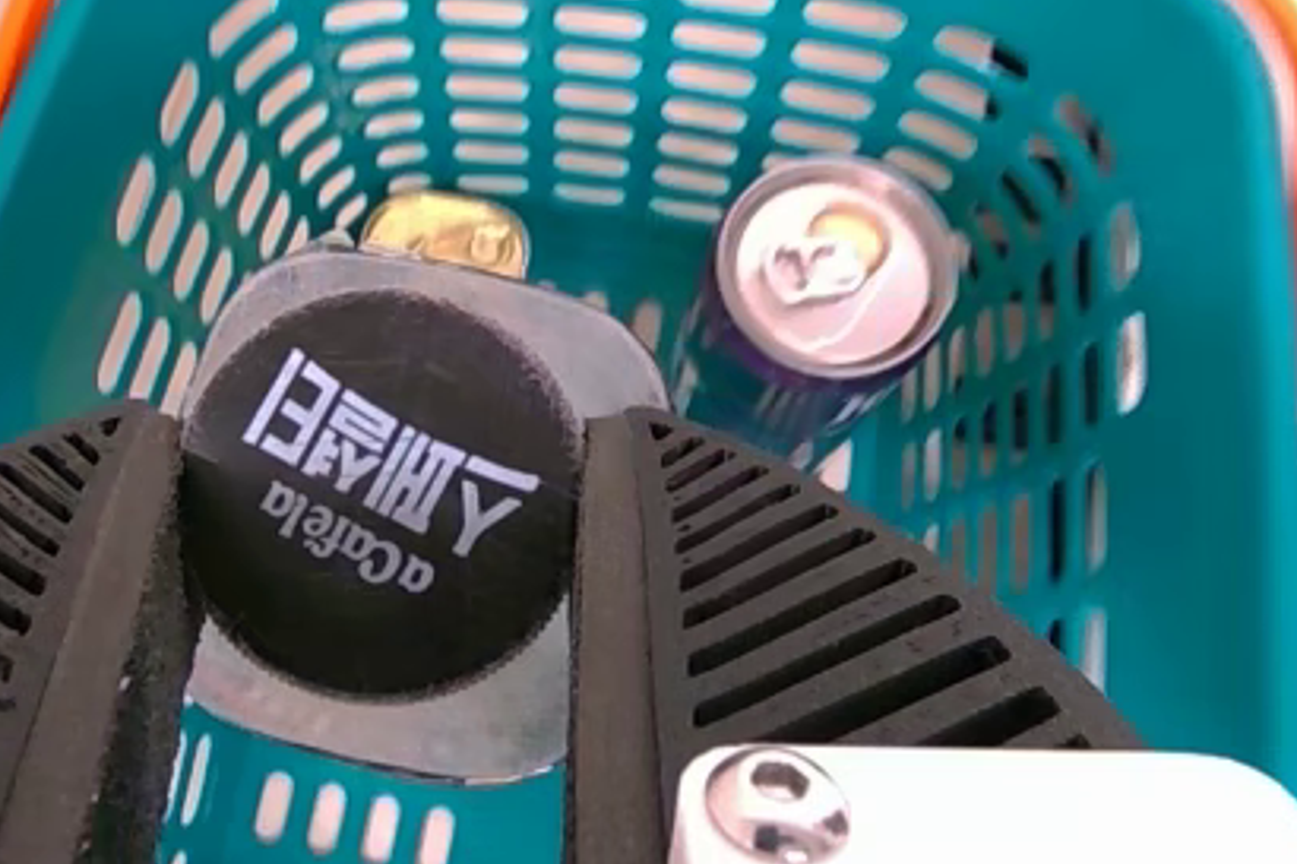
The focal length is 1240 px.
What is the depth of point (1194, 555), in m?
0.23
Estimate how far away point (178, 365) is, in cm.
34.3
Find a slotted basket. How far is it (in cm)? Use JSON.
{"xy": [298, 7], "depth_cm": 35.1}
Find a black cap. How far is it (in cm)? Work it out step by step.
Position in the image: (384, 454)
Edges: (382, 292), (382, 694)
Apparent span = 694 - 292 = 402 px
Real span ~ 3.8 cm
Distance from the camera = focal length * real span / apparent span = 1240 * 3.8 / 402 = 11.7 cm
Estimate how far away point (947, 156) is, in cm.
35.8
